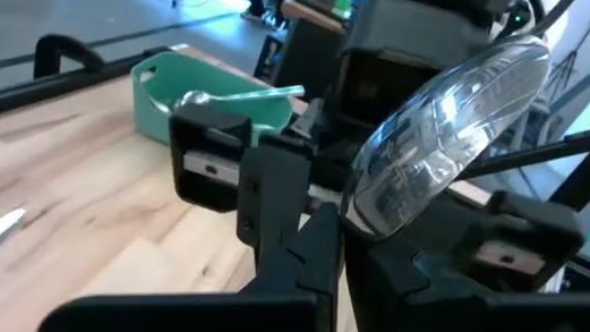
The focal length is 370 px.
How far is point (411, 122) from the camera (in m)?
0.080
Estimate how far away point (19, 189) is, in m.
0.342
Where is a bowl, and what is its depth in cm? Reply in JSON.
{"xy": [355, 212], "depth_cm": 8.2}
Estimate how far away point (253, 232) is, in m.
0.163
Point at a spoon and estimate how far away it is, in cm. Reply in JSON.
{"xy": [249, 95], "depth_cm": 54.1}
